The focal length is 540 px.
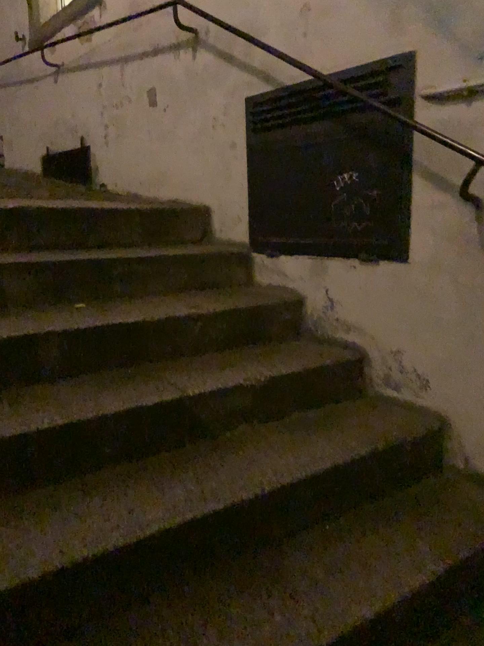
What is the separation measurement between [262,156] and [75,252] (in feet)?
2.68

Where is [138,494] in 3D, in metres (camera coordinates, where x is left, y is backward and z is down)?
(0.24, -1.26, 0.42)

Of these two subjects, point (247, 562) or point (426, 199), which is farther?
point (426, 199)

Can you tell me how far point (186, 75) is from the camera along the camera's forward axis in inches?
97.0

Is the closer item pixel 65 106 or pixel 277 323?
pixel 277 323

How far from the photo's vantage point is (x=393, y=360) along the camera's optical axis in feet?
5.89

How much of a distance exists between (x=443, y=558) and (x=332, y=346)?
84 cm

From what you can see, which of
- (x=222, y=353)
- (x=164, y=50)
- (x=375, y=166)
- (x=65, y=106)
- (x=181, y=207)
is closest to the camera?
(x=375, y=166)

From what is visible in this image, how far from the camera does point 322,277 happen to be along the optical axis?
1983 millimetres

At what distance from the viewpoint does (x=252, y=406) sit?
5.48 feet

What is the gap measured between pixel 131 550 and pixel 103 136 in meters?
2.63

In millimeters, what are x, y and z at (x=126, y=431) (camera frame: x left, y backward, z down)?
(307, -1430, 309)

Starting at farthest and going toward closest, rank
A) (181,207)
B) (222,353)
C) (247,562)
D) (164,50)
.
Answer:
(164,50) → (181,207) → (222,353) → (247,562)

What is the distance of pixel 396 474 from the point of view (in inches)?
63.9

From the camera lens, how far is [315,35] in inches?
73.0

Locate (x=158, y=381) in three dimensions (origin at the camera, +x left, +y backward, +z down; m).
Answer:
(0.25, -1.60, 0.20)

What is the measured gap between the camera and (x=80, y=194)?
2.67m

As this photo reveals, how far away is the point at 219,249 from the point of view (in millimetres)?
2227

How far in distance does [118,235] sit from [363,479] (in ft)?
4.47

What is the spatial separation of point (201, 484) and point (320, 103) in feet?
4.38

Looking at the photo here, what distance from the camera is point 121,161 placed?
304 cm

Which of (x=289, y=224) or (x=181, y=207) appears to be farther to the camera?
(x=181, y=207)

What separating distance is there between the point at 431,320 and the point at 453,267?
7.1 inches
